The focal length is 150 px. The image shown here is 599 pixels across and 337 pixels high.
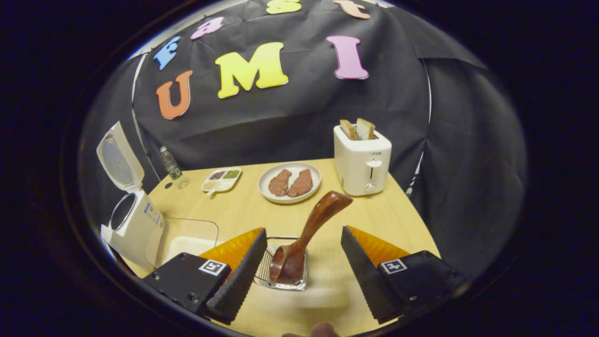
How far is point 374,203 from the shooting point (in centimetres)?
35.8

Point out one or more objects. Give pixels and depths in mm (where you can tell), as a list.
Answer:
- round white plate [289, 181]: 478 mm
- cooker [133, 224]
- white two-slot toaster [362, 158]: 319 mm
- small clear bottle [171, 164]
- small wire-mesh chopstick holder [266, 266]
- clear plastic box [187, 238]

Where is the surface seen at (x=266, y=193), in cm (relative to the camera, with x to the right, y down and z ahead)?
(-10.2, 7.4, 43.3)

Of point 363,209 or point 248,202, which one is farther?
point 248,202

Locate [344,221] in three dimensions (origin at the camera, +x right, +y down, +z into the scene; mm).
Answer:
(102, 134, 325)

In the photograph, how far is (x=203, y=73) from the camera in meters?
0.486

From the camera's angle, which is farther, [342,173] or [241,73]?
[241,73]

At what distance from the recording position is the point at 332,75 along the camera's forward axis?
1.740ft

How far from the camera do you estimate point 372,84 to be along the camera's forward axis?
53.2cm

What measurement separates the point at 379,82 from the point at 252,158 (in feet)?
2.538

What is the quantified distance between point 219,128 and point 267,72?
1.263 ft

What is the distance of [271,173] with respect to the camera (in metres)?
0.516

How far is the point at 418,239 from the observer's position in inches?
8.87

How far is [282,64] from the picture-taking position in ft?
1.681

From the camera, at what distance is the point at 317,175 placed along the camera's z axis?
47.2 cm

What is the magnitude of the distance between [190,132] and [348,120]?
0.833 meters

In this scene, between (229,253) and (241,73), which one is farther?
(241,73)

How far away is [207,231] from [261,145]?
1.670 feet
